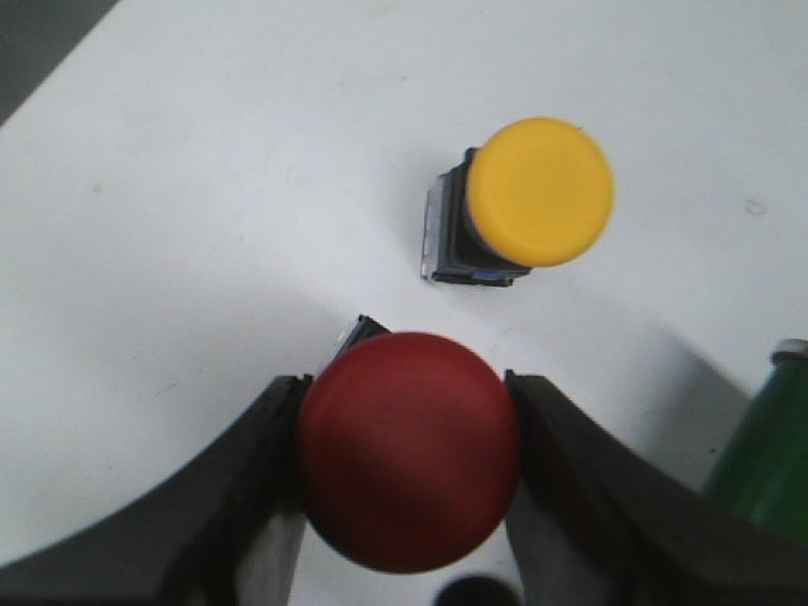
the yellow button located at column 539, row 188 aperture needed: 1.5 inches.
